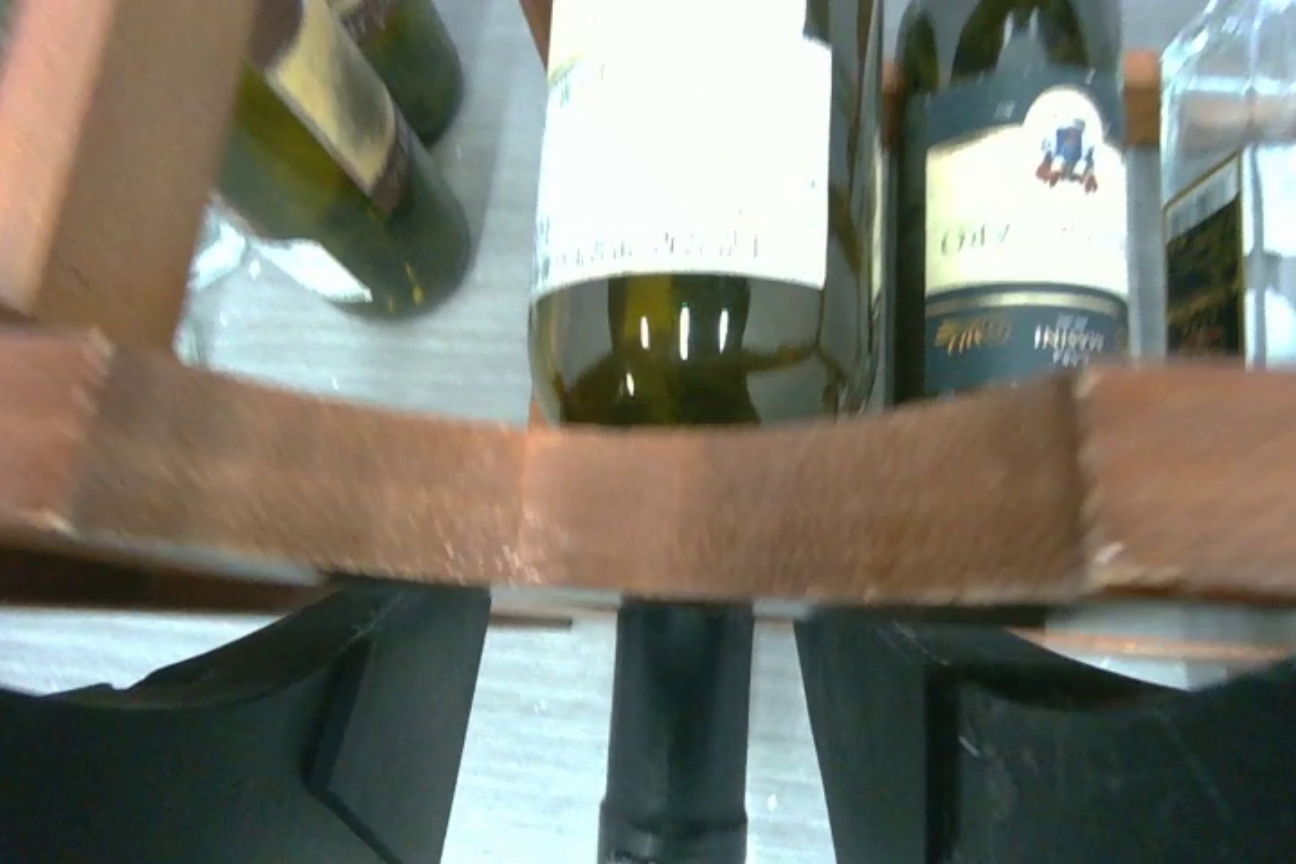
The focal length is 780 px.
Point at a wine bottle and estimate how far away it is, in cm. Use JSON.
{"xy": [328, 180], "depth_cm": 25.2}
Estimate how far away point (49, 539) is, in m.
0.062
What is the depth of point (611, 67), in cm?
14.2
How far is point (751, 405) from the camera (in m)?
0.137
